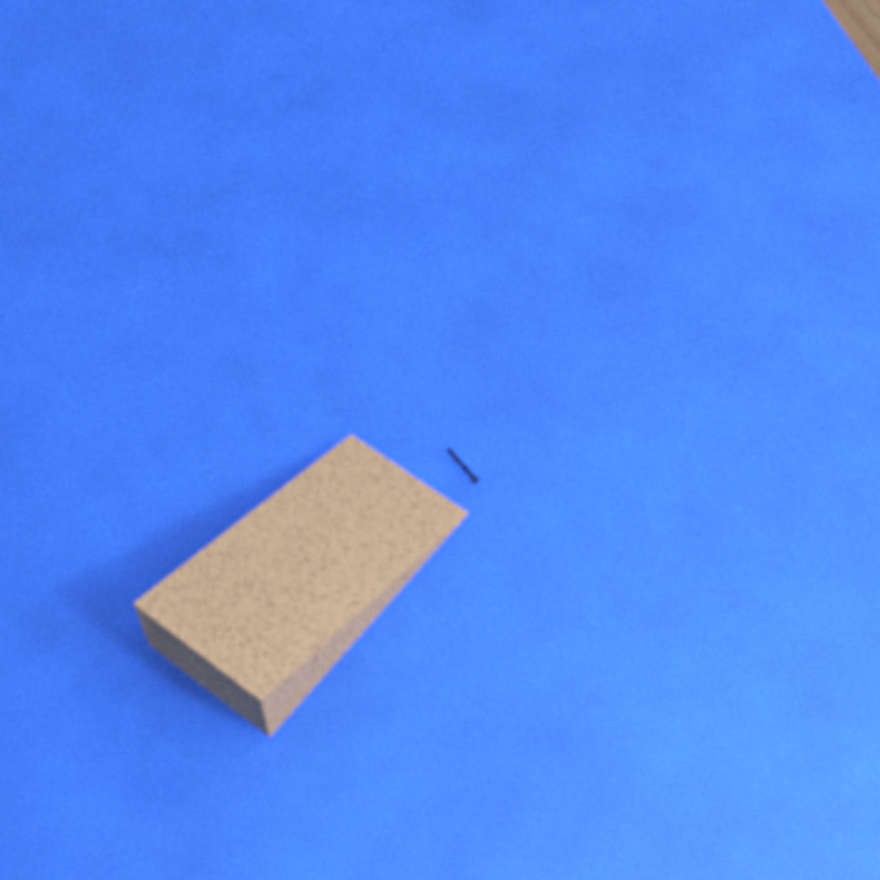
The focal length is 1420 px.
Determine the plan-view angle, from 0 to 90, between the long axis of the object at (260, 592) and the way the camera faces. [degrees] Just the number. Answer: 36
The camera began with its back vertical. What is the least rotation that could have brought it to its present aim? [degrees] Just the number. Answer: 57
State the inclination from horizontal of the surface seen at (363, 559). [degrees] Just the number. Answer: 16
